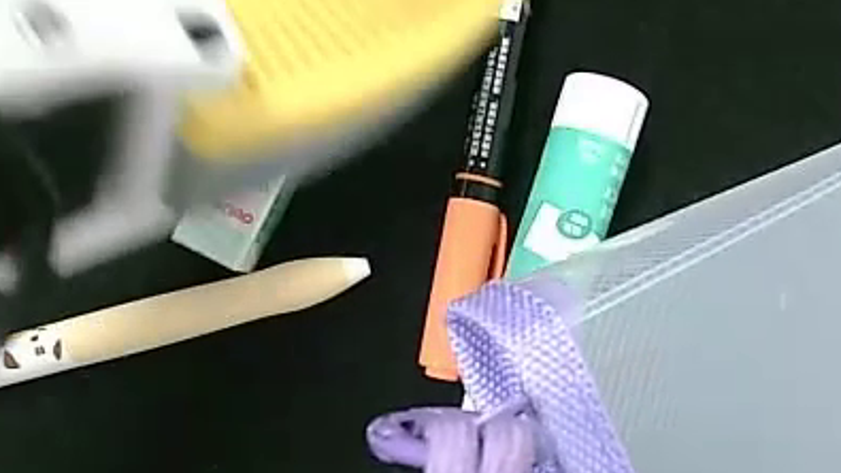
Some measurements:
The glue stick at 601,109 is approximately 2 centimetres in width.
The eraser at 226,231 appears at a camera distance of 21 centimetres.
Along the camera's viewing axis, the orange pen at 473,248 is 22 centimetres out.
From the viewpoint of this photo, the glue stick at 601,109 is 21 centimetres away.
